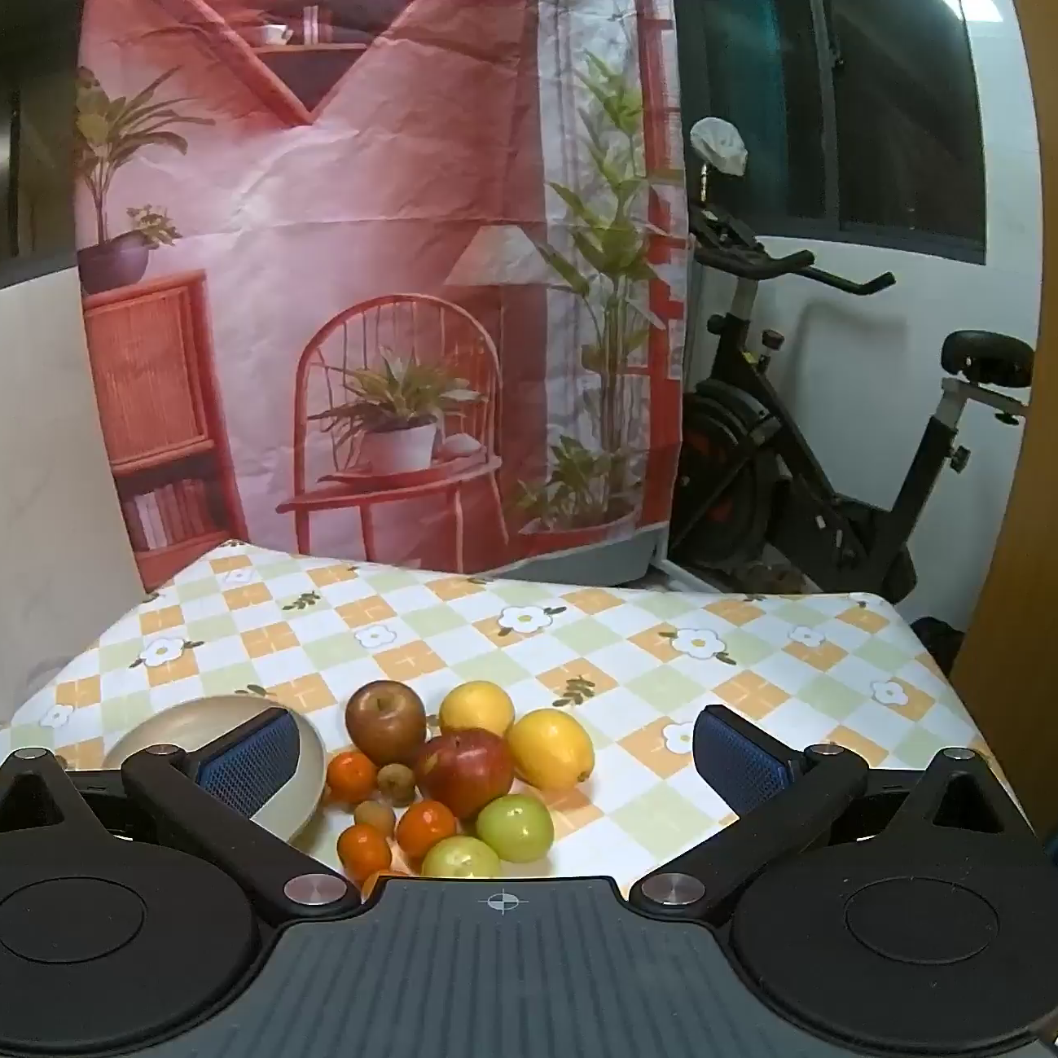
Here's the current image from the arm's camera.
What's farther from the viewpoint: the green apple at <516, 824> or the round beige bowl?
The round beige bowl.

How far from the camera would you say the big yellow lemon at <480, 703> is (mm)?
Around 439 millimetres.

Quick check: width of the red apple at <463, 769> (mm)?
Around 64 millimetres.

